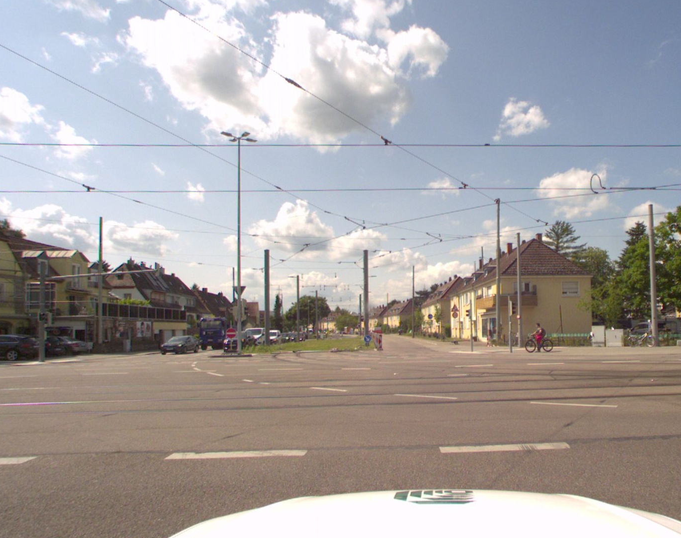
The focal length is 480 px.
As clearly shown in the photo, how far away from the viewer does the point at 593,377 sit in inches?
456

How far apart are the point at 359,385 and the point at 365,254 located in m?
32.1

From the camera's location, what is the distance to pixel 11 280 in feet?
142

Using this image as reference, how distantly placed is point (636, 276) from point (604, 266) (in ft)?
164

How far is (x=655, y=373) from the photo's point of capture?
11.6m

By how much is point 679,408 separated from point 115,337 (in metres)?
47.2

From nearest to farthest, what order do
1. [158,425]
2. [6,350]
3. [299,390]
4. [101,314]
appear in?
[158,425] → [299,390] → [6,350] → [101,314]

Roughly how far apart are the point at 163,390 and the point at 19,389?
437 cm

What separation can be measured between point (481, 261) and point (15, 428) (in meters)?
62.0

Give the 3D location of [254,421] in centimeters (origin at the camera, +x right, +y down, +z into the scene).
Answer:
(-126, 236, 773)

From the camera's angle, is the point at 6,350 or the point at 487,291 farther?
the point at 487,291

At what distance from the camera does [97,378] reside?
16.7m

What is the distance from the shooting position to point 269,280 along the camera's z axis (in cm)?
4400

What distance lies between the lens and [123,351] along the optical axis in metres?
46.3

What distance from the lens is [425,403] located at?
870 centimetres

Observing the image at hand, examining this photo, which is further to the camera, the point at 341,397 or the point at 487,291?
the point at 487,291

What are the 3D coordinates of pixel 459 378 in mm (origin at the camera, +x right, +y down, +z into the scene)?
(3286, 2954, 12626)

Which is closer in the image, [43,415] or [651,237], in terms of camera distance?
[43,415]

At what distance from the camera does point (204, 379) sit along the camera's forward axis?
49.1 feet

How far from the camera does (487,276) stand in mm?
50970

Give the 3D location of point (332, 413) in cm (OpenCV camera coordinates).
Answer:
(-7, 240, 807)

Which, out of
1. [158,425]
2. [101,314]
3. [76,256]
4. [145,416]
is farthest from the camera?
[76,256]

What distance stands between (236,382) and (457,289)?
5892cm
